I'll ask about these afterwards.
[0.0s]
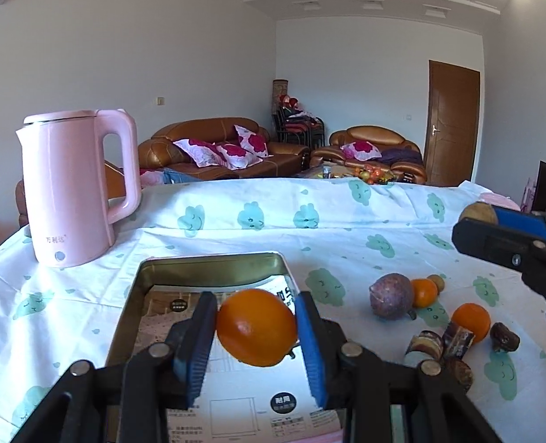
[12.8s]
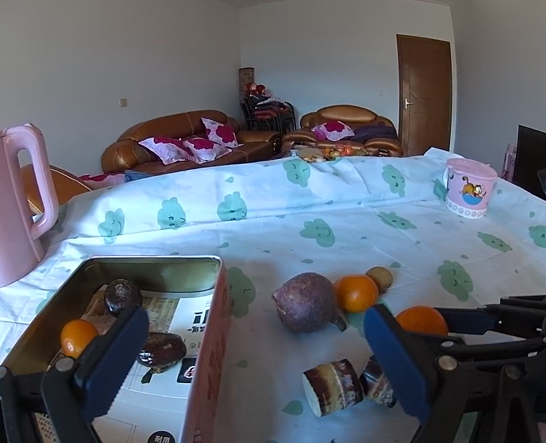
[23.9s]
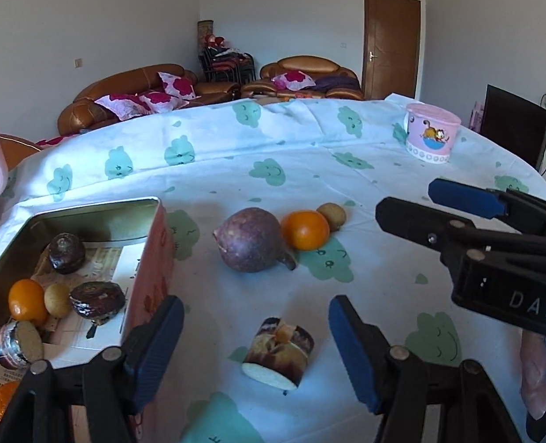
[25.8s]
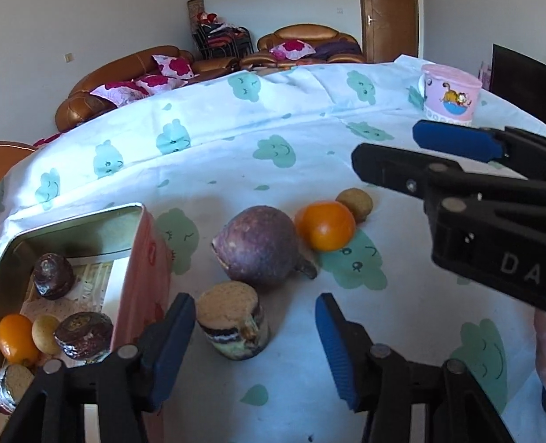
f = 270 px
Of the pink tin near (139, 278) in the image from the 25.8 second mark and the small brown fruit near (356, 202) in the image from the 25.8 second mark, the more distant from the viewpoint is the small brown fruit.
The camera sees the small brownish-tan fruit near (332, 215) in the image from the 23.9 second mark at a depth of 23.1cm.
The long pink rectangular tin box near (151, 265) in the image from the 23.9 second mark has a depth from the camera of 15.4cm.
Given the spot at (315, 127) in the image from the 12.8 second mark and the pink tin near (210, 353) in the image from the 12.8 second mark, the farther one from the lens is the spot at (315, 127) in the image from the 12.8 second mark.
